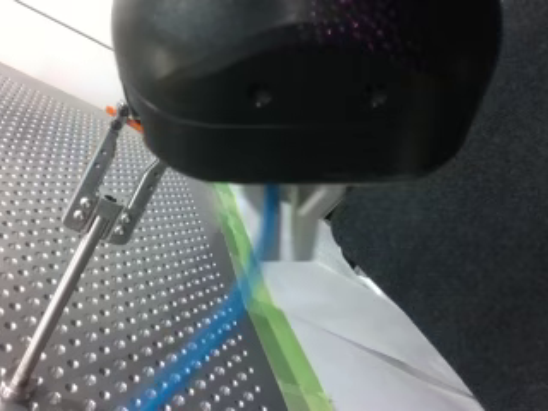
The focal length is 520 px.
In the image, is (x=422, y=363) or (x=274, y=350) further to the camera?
(x=422, y=363)

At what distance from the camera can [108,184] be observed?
0.586m

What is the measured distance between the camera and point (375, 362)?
565 mm

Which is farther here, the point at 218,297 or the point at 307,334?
the point at 307,334

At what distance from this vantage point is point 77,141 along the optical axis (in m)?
0.655

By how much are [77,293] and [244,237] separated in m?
0.317

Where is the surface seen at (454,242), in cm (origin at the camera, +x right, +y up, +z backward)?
(27.6, -5.7, -81.1)

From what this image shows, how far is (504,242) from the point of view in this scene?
0.749m

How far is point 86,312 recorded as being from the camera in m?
0.360

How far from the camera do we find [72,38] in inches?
46.90

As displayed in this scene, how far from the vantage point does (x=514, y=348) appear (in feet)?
2.170

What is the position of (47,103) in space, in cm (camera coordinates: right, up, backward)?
(-31.7, 14.2, -71.9)

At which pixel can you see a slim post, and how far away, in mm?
(64, 291), 252 mm

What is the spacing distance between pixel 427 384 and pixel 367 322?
4.03 inches

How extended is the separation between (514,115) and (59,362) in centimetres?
72.8

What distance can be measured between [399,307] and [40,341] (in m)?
0.675

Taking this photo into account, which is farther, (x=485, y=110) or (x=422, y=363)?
(x=485, y=110)

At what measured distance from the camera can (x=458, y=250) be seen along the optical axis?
2.630ft
